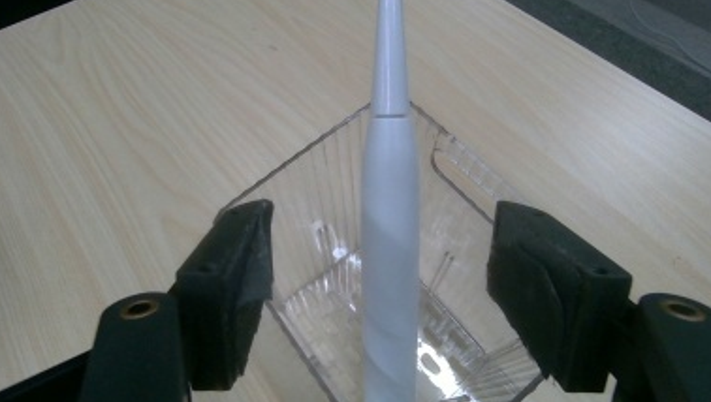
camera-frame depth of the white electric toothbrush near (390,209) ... 150 mm
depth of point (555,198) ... 278 mm
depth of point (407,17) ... 374 mm
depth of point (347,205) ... 211 mm
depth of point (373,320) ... 162 mm
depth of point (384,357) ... 163 mm
